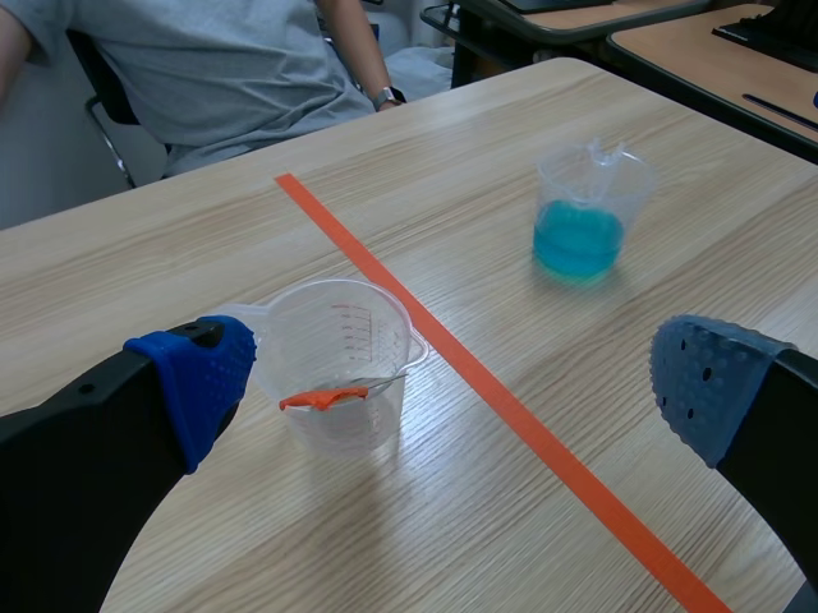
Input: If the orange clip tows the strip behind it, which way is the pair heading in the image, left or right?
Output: left
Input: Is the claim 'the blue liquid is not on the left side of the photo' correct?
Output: yes
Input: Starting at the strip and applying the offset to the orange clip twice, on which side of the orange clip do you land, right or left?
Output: left
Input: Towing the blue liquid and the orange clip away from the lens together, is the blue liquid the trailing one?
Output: no
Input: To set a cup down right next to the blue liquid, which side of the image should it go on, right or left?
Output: right
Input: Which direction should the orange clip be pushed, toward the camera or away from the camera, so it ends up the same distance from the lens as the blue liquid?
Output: away from the camera
